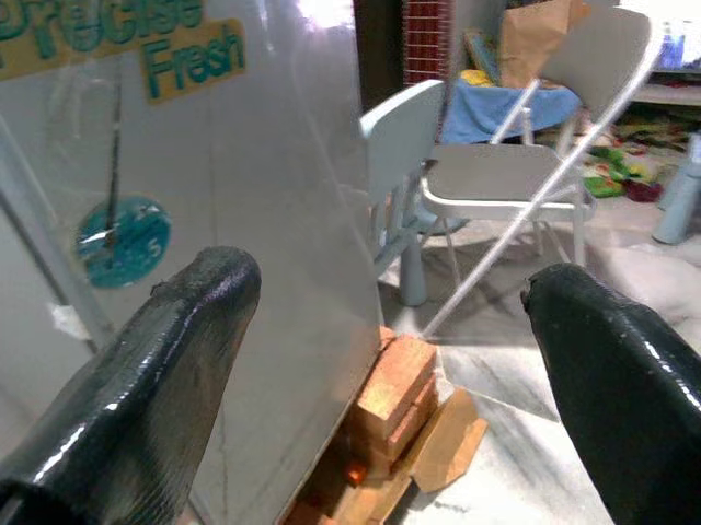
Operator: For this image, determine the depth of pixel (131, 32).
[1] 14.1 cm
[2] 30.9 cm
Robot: [2] 30.9 cm
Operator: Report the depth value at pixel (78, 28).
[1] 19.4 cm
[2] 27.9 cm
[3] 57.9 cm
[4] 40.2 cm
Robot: [2] 27.9 cm
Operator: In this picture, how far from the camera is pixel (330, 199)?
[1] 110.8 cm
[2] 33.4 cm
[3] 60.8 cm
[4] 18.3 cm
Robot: [3] 60.8 cm
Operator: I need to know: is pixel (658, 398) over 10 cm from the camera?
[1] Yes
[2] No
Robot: [2] No
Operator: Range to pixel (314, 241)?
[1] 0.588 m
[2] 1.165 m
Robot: [1] 0.588 m
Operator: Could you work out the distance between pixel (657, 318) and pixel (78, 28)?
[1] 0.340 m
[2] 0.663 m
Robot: [1] 0.340 m
